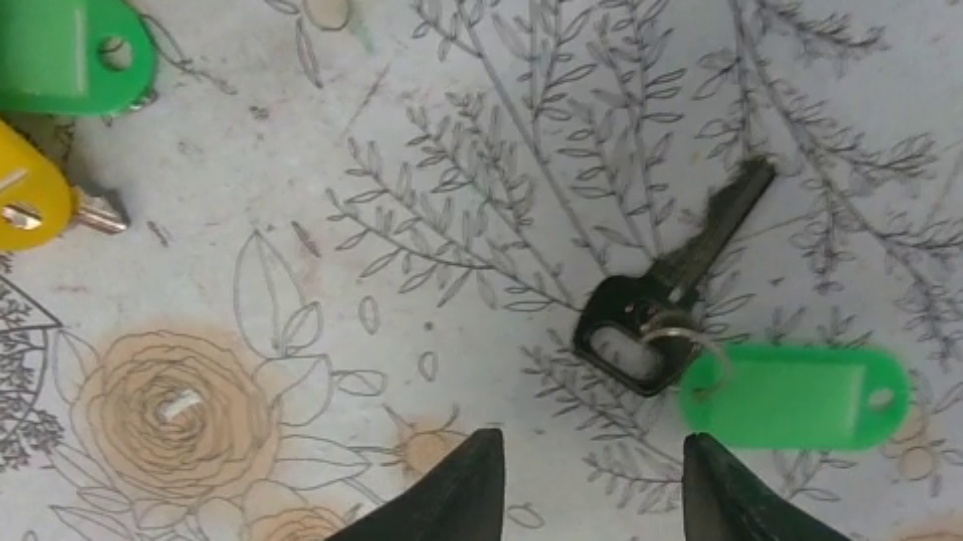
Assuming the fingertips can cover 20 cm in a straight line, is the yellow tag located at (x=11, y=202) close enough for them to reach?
Yes
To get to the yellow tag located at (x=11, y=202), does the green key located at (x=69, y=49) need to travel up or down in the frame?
down
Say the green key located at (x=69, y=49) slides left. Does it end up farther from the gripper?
Yes
